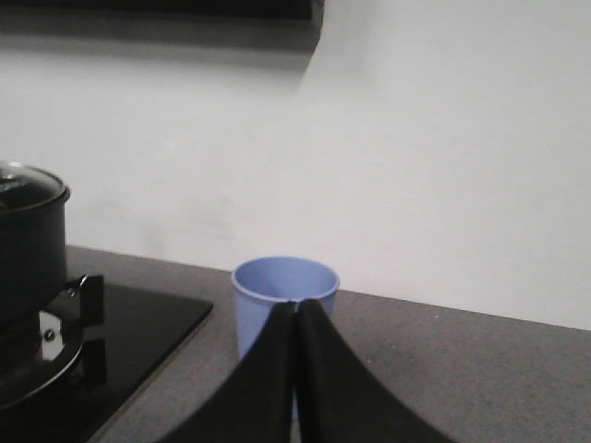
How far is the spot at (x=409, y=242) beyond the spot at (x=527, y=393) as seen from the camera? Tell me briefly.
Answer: The spot at (x=409, y=242) is 13.5 cm farther back.
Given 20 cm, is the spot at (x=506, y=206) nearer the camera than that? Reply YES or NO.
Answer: NO
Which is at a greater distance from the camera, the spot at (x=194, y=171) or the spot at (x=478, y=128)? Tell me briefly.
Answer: The spot at (x=194, y=171) is farther.
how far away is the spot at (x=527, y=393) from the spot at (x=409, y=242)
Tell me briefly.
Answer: My estimate is 19.8 cm.
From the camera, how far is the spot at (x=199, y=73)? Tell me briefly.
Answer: Approximately 55.1 cm.
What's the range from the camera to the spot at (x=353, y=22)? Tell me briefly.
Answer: Around 49.5 cm.
